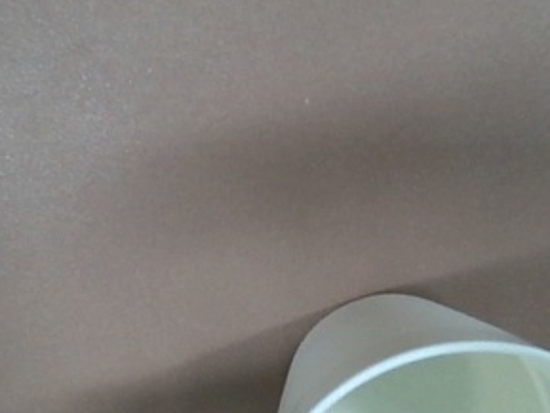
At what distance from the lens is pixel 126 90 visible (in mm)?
201

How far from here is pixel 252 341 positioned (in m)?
0.208

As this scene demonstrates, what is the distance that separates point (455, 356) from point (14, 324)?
126mm

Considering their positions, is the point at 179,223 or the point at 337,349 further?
the point at 179,223

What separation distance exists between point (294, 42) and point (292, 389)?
0.300 ft

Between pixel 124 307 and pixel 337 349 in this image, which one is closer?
pixel 337 349

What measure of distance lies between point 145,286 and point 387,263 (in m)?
0.068

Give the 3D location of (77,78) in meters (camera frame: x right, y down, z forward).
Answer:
(-0.054, -0.035, 0.200)

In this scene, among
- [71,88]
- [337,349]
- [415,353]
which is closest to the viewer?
[415,353]

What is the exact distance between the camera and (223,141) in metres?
0.203

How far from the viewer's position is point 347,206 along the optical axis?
0.673 feet

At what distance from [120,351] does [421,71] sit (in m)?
0.114

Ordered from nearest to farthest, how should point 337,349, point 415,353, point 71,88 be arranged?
point 415,353 < point 337,349 < point 71,88

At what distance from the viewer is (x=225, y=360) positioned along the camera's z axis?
0.684ft

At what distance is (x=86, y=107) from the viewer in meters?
0.201

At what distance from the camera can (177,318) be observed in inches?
8.15

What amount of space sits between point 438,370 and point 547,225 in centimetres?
5.0

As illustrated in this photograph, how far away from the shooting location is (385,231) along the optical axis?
0.206 metres

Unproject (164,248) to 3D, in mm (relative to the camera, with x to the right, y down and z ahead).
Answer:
(-31, 12, 205)

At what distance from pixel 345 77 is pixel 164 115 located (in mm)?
50

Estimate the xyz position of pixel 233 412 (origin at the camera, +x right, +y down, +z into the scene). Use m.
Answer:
(-0.012, 0.059, 0.210)

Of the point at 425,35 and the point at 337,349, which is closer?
the point at 337,349

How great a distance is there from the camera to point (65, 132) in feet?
0.660
